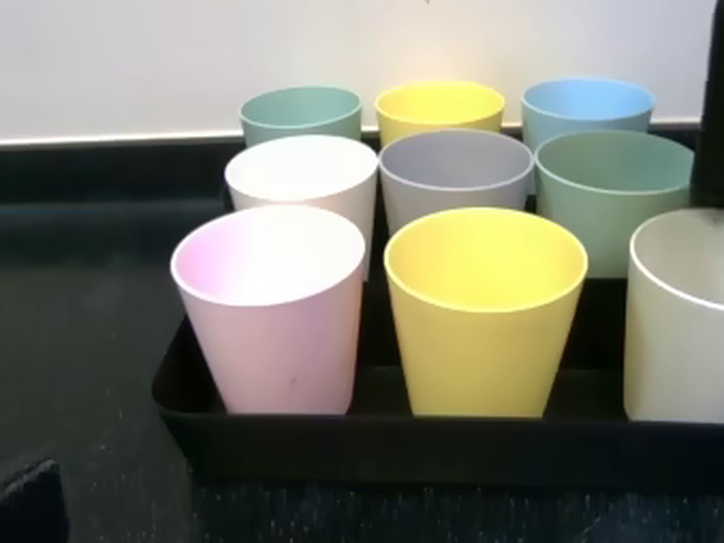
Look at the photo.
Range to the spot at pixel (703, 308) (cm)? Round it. 23
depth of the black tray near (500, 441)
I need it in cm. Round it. 25
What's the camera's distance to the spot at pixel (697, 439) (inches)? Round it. 10
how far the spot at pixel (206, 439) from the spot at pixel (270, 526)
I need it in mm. 42
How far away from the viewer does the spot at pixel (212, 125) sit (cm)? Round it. 48
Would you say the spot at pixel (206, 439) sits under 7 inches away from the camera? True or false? False.
